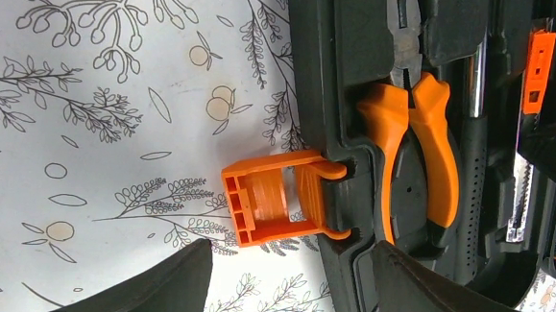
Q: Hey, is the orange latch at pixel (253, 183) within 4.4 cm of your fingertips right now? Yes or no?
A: Yes
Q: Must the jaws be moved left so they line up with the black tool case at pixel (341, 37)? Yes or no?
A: No
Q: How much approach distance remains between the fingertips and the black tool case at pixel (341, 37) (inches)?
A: 1.7 in
